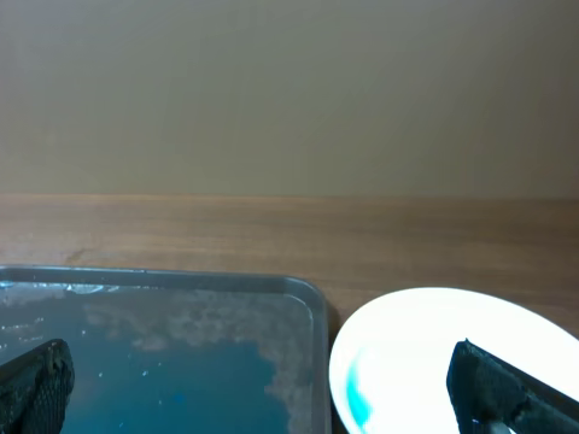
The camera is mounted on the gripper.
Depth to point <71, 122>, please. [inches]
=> about 23.5in
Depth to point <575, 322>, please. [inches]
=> about 14.5in
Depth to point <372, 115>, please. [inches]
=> about 22.3in
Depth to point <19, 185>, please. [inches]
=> about 25.8in
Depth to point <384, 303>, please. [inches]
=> about 13.7in
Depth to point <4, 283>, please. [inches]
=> about 16.4in
